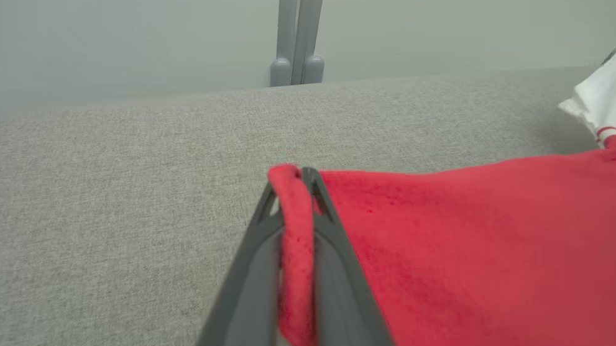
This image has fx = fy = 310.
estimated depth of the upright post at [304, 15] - 53 centimeters.
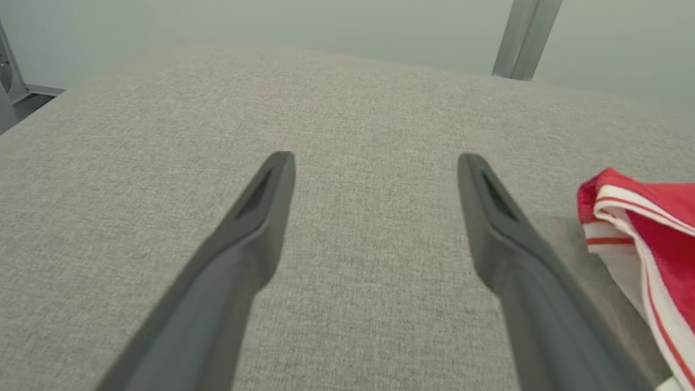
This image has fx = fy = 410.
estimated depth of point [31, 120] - 33 centimeters.
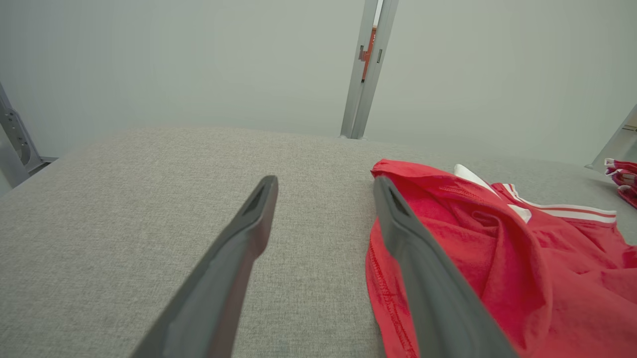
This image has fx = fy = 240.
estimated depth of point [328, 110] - 73 centimeters.
